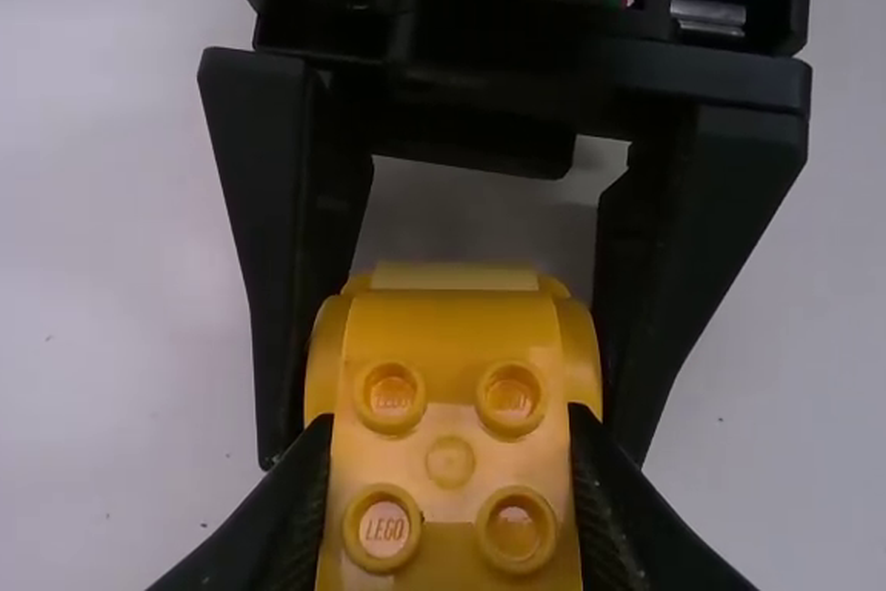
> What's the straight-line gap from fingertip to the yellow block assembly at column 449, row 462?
Around 1.7 cm.
